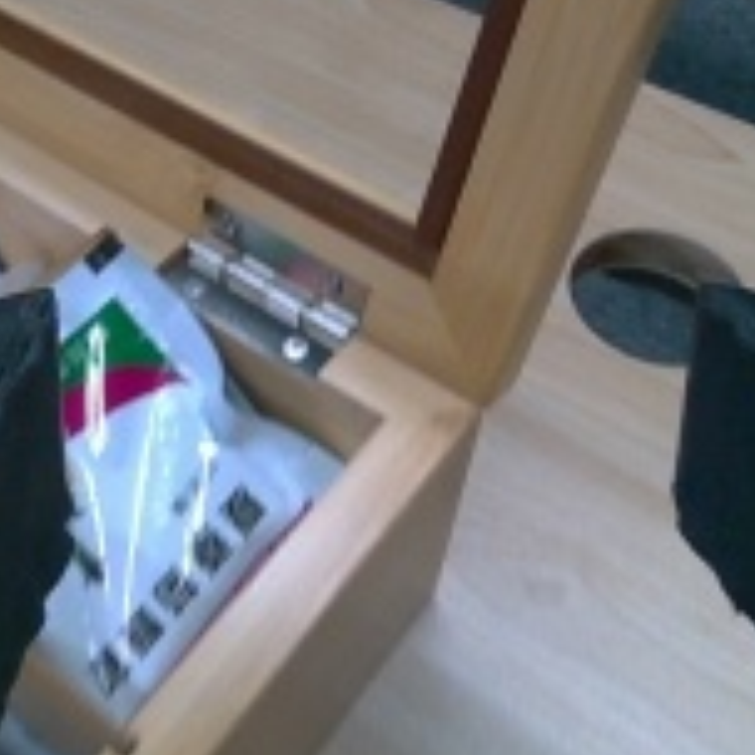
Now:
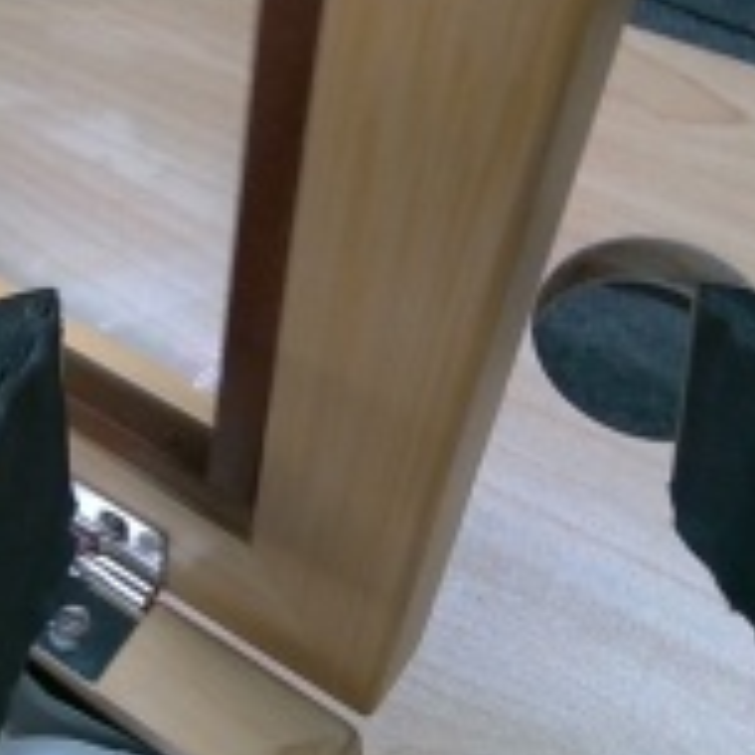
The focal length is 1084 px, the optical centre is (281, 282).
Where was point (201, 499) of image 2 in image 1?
[402, 256]
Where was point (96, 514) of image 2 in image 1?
[321, 280]
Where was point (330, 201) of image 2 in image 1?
[529, 48]
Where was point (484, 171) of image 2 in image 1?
[617, 28]
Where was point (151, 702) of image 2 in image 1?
[354, 385]
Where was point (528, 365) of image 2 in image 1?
[565, 307]
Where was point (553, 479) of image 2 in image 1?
[580, 383]
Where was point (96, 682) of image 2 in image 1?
[318, 373]
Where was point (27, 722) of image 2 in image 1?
[259, 410]
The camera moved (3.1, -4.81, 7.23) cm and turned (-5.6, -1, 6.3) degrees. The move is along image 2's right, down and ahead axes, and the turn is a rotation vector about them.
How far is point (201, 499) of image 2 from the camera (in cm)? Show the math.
Match in image 1: (402, 256)
Lens distortion: small
With the camera's turn undone = (402, 256) rotated by (5.6, 1, -6.3) degrees = (413, 135)
Parallax in y = 135 - 499 = -364 px
Pixels from centre = 135 - 282 = -147 px
Depth = (focal length * move down - pixels from centre * move ahead) / parallax = (1084 * (-4.81) - (-147) * 7.23) / (-364) = (-5214.04 - (-1062.81)) / (-364) = -4151.23 / (-364) = 11.4 cm
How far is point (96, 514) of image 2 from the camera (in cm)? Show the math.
Match in image 1: (321, 280)
Lens distortion: small
With the camera's turn undone = (321, 280) rotated by (5.6, 1, -6.3) degrees = (334, 168)
Parallax in y = 168 - 514 = -346 px
Pixels from centre = 168 - 282 = -114 px
Depth = (focal length * move down - pixels from centre * move ahead) / parallax = (1084 * (-4.81) - (-114) * 7.23) / (-346) = (-5214.04 - (-824.22)) / (-346) = -4389.82 / (-346) = 12.7 cm
